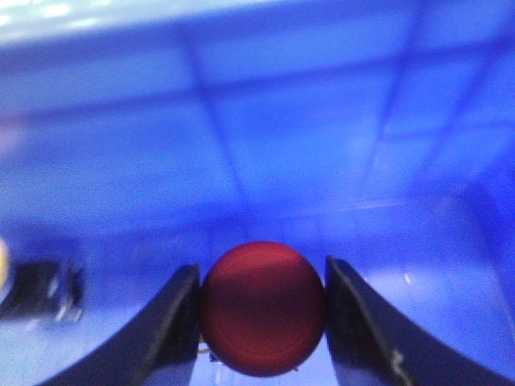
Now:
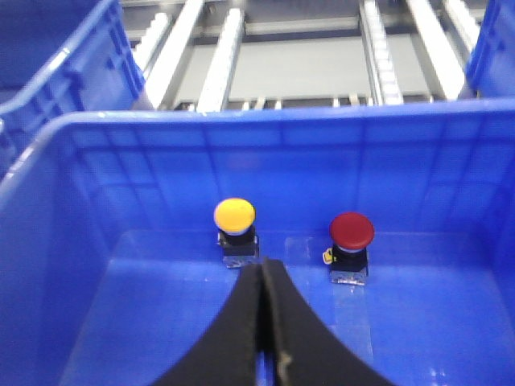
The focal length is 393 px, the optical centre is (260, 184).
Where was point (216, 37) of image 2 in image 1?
out of view
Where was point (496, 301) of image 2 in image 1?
[506, 331]
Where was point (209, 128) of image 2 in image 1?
out of view
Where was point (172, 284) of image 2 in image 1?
out of view
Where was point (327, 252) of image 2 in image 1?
hidden
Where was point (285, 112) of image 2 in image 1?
out of view
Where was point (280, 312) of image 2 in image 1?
on the gripper
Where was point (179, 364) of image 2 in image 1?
on the gripper
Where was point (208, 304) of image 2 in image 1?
out of view
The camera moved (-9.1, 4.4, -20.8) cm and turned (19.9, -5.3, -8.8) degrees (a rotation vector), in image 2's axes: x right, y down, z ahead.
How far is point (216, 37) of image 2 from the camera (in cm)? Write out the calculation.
Same point in image 1: out of view, so can't triangulate
Estimated depth ≈ 87.8 cm
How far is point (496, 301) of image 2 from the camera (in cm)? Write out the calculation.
Same point in image 1: (506, 331)
Lens distortion: small
Without the rotation = (506, 331) rotated by (-19.9, 5.3, 8.8) degrees = (588, 597)
Shift in y = 597 - 301 = 296 px
Pixels from centre = 597 - 184 = 413 px
Depth = (focal length · move down - pixels from centre · move ahead) / shift = (393 · 4.4 - 413 · (-20.8)) / 296 = (1729.2 - (-8590.4)) / 296 = 10319.6 / 296 = 34.9 cm
